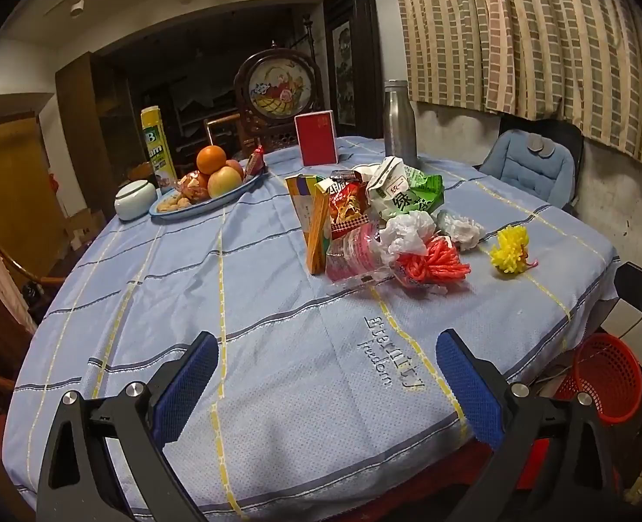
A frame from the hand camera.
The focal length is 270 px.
Q1. how far apart the spot at pixel (442, 221) and the spot at pixel (247, 276)
Give it in meters. Round it. Digits only.
A1. 0.25

Q2. Which is the closer of the two, the spot at pixel (368, 162) or the spot at pixel (504, 110)?
A2. spot at pixel (368, 162)

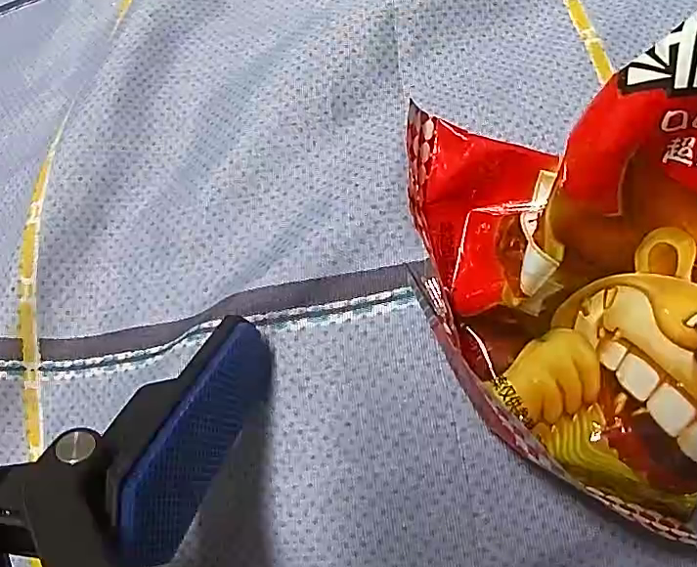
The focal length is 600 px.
Q3. how far apart the spot at pixel (434, 71) and the spot at pixel (17, 125)
Give it in meters. Round it. Digits only.
A3. 0.14

Q4. Which is the closer of the two, the spot at pixel (227, 473) or the spot at pixel (499, 78)?
A4. spot at pixel (227, 473)

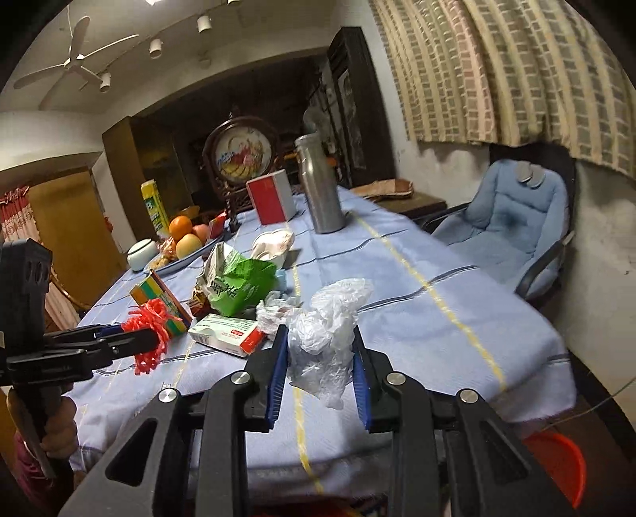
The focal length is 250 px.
Q5. how far apart the spot at pixel (468, 140) and the spot at pixel (125, 148)
Give it in meters. Round it. Digits only.
A5. 2.84

Q6. Which is the closer of the two, the spot at pixel (318, 285) or the spot at pixel (382, 232)?
A6. spot at pixel (318, 285)

